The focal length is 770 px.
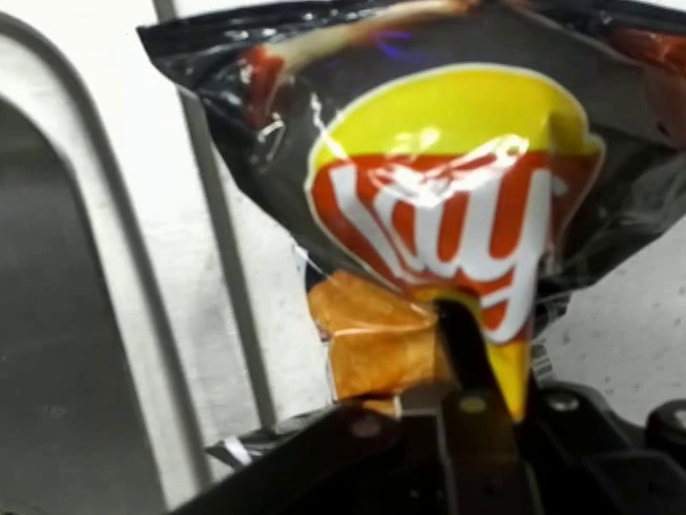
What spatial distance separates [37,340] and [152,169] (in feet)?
0.681

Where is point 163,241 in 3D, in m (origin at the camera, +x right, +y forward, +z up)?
(-0.062, 0.262, 0.005)

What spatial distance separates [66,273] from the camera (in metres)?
0.406

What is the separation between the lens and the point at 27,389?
16.88 inches

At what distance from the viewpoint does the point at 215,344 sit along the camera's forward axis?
271 mm

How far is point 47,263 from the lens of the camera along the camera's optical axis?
1.329 ft

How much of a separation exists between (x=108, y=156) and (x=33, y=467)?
0.264 m

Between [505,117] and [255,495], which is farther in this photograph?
[505,117]

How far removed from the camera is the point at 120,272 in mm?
270

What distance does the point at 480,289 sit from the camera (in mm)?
135

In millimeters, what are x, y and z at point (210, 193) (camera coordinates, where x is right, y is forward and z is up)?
(-44, 258, 21)

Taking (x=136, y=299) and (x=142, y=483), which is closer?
(x=136, y=299)

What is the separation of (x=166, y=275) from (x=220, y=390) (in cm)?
4.6

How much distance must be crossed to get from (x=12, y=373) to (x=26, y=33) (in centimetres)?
24.0

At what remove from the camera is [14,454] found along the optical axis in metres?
0.442

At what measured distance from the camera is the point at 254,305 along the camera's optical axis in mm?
269

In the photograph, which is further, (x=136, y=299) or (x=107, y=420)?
(x=107, y=420)

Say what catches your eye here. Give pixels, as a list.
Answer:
- packet (455, 118)
